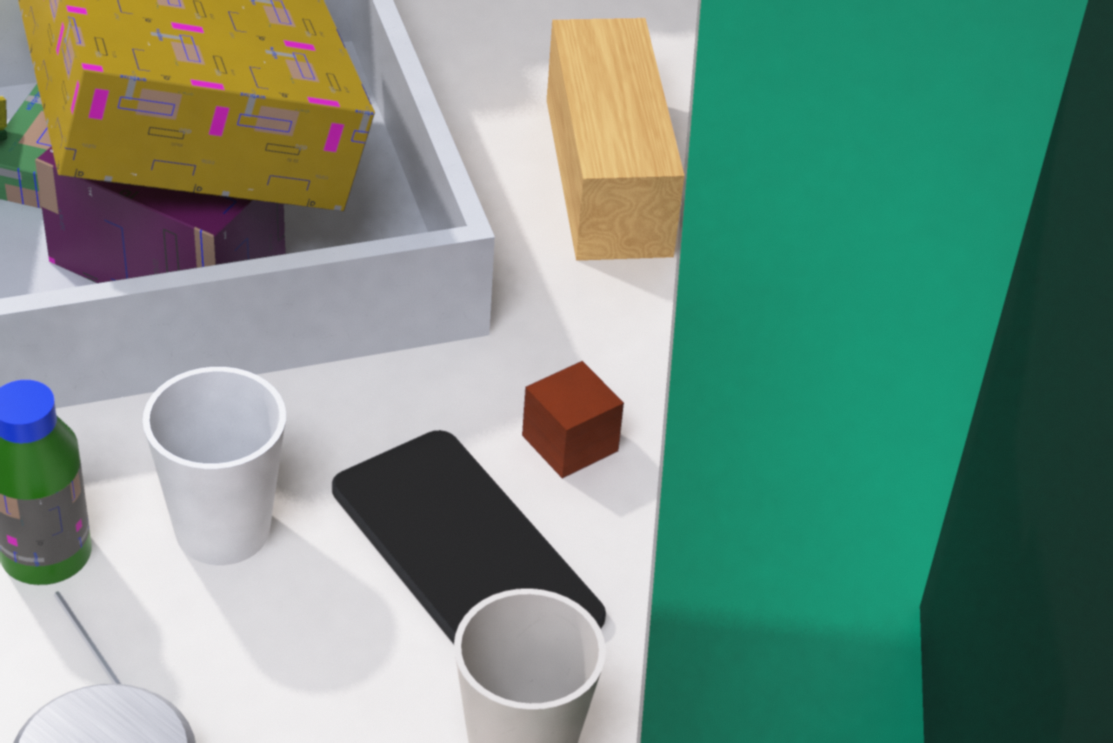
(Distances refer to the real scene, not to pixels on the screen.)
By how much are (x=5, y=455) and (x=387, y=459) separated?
212mm

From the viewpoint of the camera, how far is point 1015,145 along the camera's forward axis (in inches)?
99.96

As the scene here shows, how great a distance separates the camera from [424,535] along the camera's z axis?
114.0 centimetres

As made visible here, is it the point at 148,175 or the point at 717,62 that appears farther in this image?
the point at 717,62

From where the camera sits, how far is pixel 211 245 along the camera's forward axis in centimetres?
119.3

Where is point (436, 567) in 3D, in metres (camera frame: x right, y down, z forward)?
(-0.061, 0.100, 1.125)

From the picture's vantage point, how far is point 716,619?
6.602 feet

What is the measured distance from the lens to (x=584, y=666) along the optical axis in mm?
1021

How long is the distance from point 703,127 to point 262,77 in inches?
55.07

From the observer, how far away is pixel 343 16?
143.3cm

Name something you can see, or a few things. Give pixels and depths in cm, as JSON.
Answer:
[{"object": "block", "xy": [613, 139], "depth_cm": 129.5}, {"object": "cup", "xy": [216, 432], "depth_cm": 113.3}]

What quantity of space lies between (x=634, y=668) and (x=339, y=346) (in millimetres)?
265

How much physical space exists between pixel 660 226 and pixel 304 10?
0.242m

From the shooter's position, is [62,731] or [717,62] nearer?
[62,731]

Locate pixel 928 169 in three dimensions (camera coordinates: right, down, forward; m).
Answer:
(0.423, -0.230, 2.498)

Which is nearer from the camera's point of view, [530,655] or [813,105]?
[530,655]

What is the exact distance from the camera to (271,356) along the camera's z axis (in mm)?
1222

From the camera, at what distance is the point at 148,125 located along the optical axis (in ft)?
3.759
